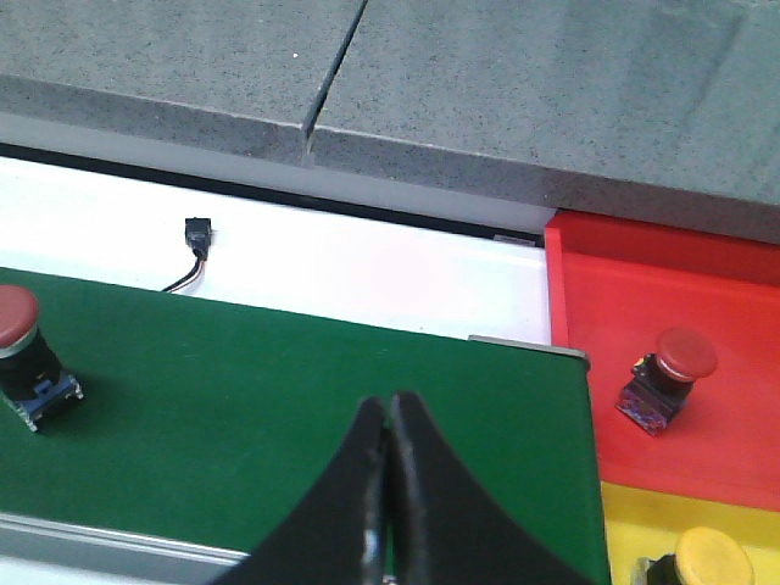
In this photo, the way the red tray at column 629, row 280 must go, left or right, to reach the green conveyor belt at column 215, row 413 is left.
Since the yellow tray at column 646, row 521 won't move, the green conveyor belt at column 215, row 413 must go to the right in the image to meet it.
To sit at the horizontal centre of the frame, the yellow button at column 711, row 560 should move left.
In image terms, the vertical direction the green conveyor belt at column 215, row 413 must move to reach the red tray at column 629, row 280 is up.
For it to be horizontally centred in the picture, the red button at column 686, row 356 would have to travel to the left.
Sliding the green conveyor belt at column 215, row 413 over to the yellow button at column 711, row 560 would move it in the image in this vertical direction: down.
toward the red tray at column 629, row 280, the camera-relative depth direction for the green conveyor belt at column 215, row 413: farther
